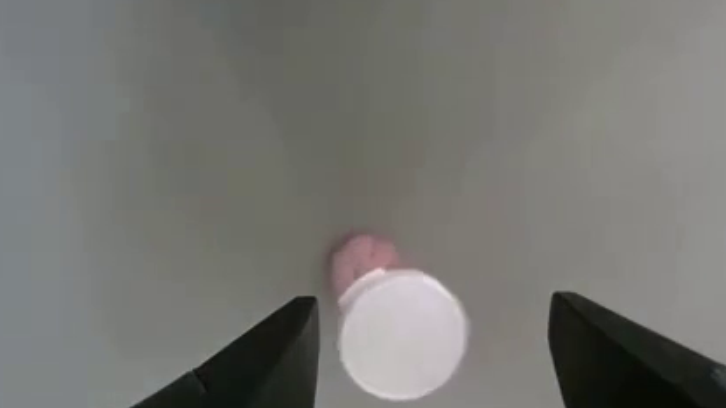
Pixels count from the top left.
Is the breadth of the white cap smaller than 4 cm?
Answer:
yes
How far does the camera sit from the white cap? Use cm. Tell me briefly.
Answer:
I'd say 11.8 cm.
